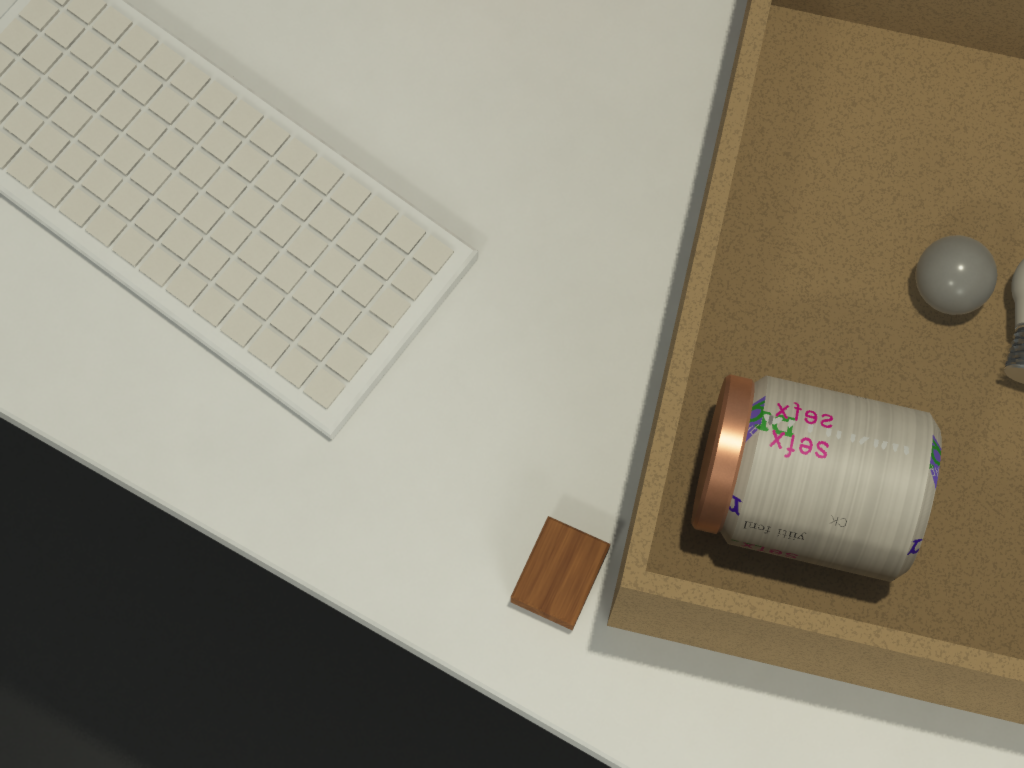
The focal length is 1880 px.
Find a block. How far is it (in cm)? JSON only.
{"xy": [560, 573], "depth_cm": 97.1}
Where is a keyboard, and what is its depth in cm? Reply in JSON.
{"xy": [215, 204], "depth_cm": 102.9}
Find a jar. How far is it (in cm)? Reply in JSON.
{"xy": [818, 476], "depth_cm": 91.4}
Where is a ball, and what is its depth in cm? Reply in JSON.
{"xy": [956, 274], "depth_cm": 99.1}
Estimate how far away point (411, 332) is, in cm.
101.4
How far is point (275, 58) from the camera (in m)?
1.071
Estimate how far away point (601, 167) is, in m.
1.054
